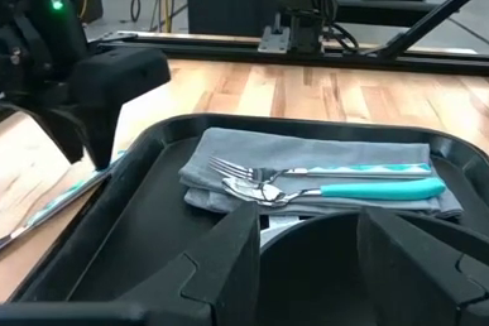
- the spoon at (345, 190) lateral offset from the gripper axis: 52 millimetres to the right
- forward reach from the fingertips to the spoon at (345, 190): 225 millimetres
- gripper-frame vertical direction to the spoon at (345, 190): down
